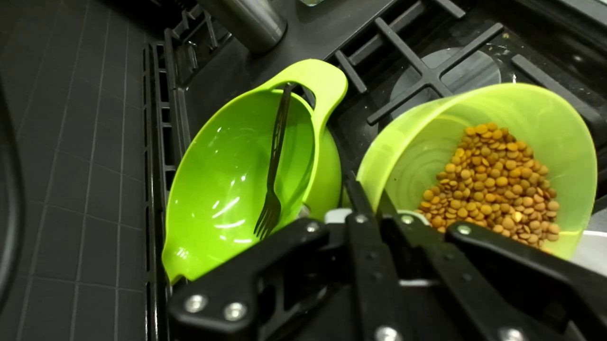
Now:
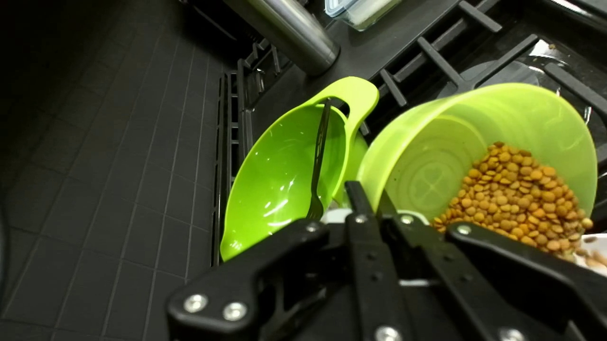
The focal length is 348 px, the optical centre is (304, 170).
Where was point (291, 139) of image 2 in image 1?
[242, 128]
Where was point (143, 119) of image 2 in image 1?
[48, 97]
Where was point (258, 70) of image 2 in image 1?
[189, 42]
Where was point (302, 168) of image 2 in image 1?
[254, 161]
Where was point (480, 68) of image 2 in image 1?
[441, 55]
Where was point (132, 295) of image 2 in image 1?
[49, 318]
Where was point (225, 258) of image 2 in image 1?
[169, 269]
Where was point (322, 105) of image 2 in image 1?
[280, 91]
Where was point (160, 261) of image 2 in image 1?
[82, 271]
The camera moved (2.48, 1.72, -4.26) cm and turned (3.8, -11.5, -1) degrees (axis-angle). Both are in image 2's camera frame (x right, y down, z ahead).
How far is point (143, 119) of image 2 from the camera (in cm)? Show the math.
In image 1: (48, 97)
Lens distortion: small
With the camera's turn undone = (48, 97) rotated by (-3.8, 11.5, 1) degrees = (146, 124)
Shift in y = 124 - 119 = 5 px, too small to triangulate
Depth by eye: about 63.1 cm
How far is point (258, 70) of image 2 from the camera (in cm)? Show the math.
In image 1: (189, 42)
Lens distortion: small
With the camera's turn undone = (189, 42) rotated by (-3.8, 11.5, 1) degrees = (266, 71)
Shift in x = 266 - 258 = 8 px, too small to triangulate
Depth by eye: about 82.3 cm
